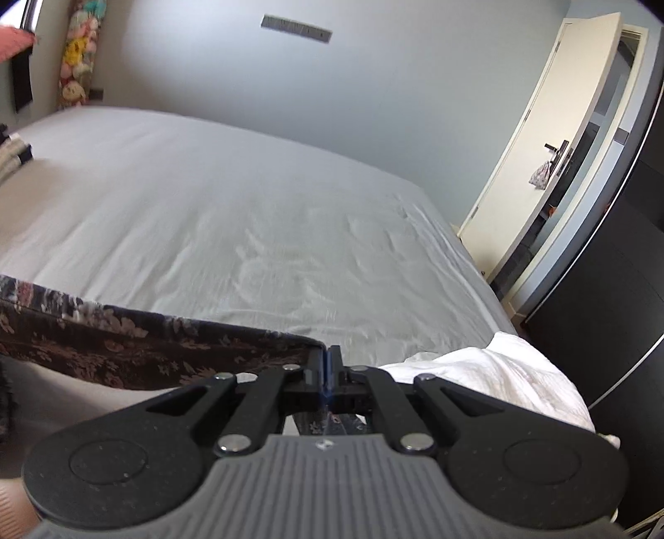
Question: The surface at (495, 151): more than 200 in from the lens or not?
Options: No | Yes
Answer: No

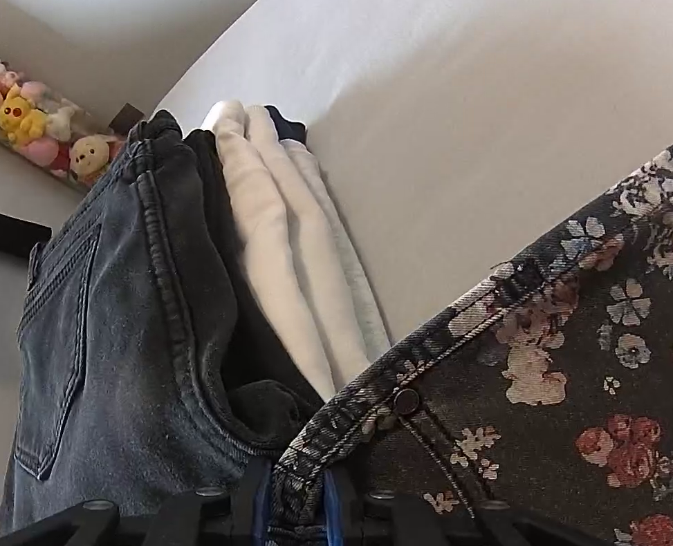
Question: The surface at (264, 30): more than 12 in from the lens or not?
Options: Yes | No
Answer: Yes

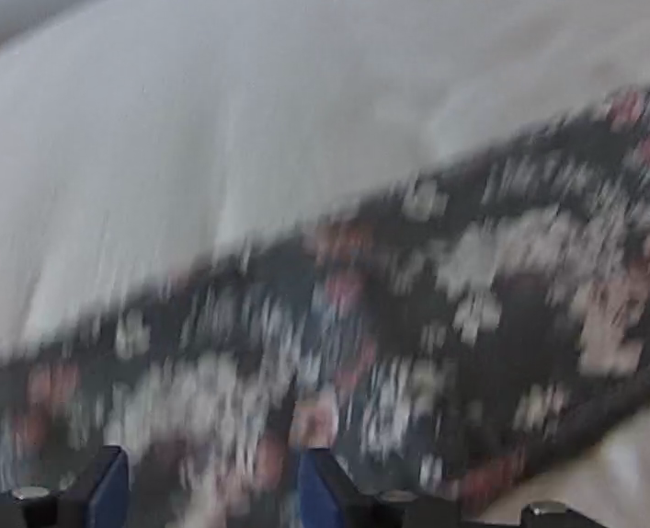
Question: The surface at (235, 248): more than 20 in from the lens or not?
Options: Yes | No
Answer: No

